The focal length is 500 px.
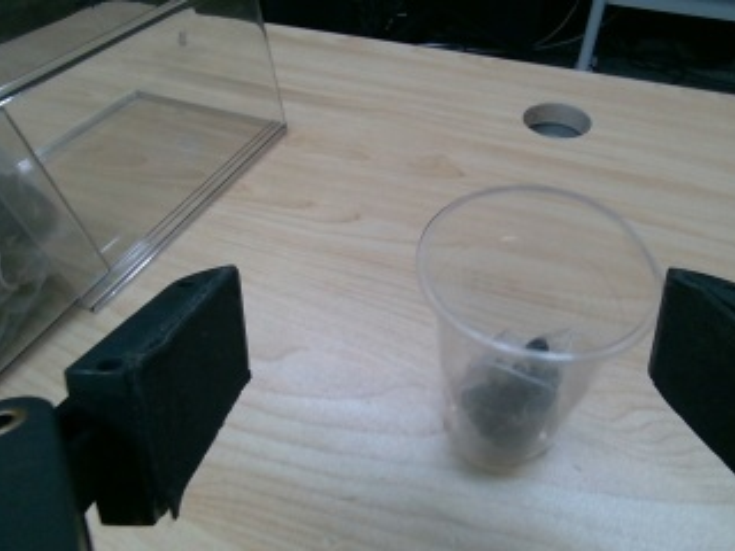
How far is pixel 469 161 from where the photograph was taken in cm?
33.4

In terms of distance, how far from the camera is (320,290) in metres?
0.267

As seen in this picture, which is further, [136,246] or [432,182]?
[432,182]

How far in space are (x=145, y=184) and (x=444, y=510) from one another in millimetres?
219

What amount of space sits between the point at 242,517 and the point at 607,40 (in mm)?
2089

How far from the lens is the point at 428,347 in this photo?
0.237 m

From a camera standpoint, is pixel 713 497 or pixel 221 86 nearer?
pixel 713 497

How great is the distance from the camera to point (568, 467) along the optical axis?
19.3 cm

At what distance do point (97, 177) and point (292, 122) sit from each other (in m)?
0.167

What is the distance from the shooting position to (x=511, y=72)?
16.37 inches

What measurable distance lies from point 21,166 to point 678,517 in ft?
0.964

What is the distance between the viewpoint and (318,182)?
1.081ft

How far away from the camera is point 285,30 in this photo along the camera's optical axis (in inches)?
19.54

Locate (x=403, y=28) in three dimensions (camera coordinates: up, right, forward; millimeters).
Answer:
(866, 126, 1739)

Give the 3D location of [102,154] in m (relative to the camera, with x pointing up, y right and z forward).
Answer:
(0.057, -0.125, 0.246)

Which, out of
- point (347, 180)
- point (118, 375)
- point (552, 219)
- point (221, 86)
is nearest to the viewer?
point (118, 375)

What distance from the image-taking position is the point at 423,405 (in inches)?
8.55

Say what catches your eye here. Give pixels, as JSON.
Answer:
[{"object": "cup", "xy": [536, 334]}]
